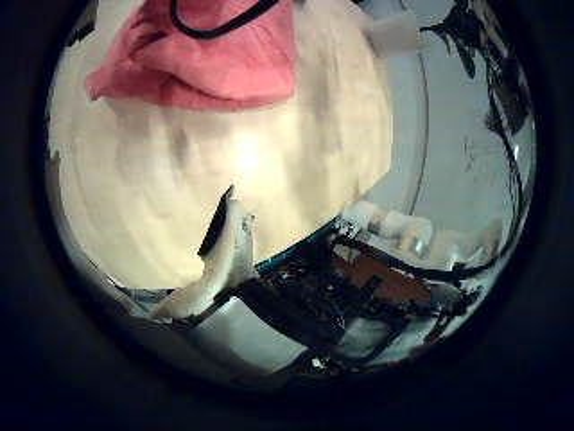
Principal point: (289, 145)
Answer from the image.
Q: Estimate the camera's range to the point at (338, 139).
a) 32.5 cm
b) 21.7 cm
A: a)
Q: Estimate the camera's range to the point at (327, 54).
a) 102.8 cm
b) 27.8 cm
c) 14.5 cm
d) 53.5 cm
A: b)
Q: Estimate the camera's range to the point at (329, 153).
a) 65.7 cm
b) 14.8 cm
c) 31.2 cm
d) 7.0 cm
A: c)
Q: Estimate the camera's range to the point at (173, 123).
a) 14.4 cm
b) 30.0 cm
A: a)
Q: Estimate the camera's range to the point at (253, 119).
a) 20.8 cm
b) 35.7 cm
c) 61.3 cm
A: a)
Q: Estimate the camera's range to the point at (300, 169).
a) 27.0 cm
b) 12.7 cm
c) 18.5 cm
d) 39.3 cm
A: a)
